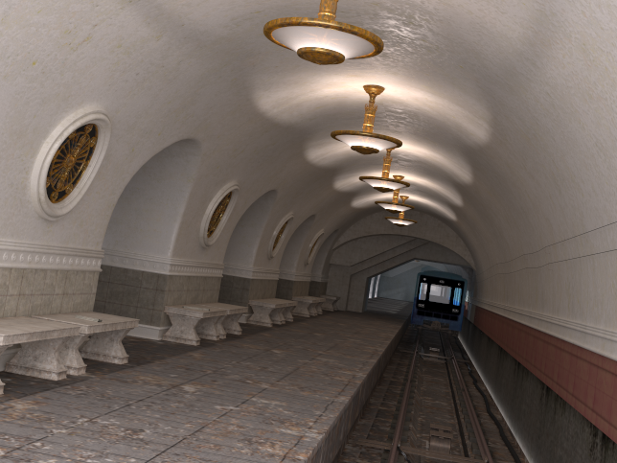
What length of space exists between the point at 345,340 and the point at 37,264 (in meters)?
10.3

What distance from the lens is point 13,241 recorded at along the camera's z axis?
7.89 m

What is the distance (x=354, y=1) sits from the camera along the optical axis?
26.9ft

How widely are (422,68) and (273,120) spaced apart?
330cm

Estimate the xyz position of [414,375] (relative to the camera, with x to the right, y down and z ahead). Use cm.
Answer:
(275, 372, 2226)

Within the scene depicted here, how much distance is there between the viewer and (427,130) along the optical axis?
14.1 metres

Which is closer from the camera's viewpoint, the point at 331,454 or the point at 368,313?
the point at 331,454

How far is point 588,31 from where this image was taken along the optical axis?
5.78 meters

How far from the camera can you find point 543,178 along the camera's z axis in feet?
33.8

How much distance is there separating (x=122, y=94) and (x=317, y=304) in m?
19.4

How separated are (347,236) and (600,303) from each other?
22.5m

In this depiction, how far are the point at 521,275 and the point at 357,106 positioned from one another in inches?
198

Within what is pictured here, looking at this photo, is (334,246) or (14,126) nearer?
(14,126)

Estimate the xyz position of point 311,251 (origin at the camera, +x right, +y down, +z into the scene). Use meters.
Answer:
(0.10, 0.62, 26.65)

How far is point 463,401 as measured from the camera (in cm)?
1898

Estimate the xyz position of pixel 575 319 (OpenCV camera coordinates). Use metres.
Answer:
(3.14, 1.03, 10.06)

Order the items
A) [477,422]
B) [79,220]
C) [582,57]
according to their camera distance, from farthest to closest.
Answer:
[477,422]
[79,220]
[582,57]

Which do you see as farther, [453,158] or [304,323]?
[304,323]

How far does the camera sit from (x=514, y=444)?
47.5ft

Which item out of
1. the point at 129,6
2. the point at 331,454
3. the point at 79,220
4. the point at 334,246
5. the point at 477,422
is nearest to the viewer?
the point at 129,6

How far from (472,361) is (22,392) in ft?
80.7

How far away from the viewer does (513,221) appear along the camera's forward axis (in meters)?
15.0

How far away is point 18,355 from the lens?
8072 mm
